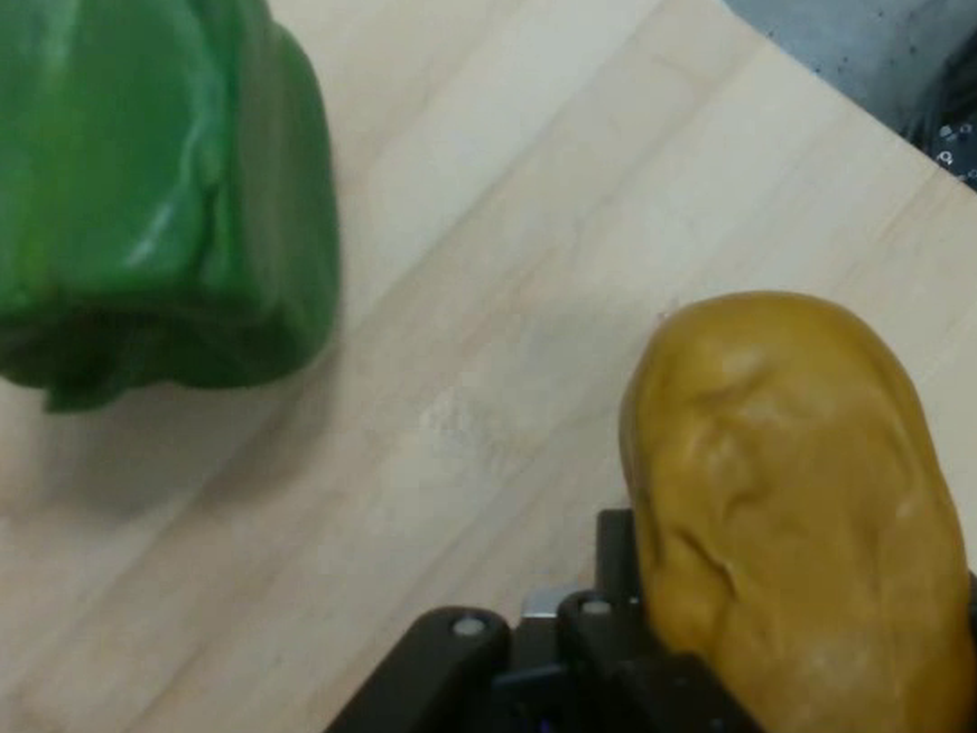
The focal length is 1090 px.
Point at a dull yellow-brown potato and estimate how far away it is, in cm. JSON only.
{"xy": [800, 538], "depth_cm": 13.8}
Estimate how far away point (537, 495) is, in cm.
24.0
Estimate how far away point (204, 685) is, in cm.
23.4
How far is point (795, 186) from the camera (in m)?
0.26
